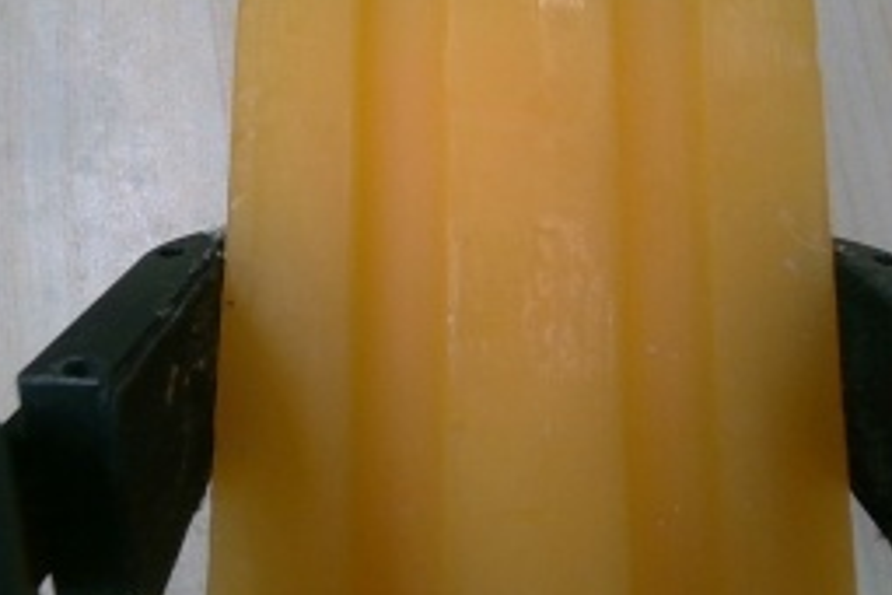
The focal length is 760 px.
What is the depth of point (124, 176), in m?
0.18
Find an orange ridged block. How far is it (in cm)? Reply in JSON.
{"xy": [529, 449], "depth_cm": 7.5}
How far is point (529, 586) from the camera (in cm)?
7.3
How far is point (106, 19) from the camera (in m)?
0.18
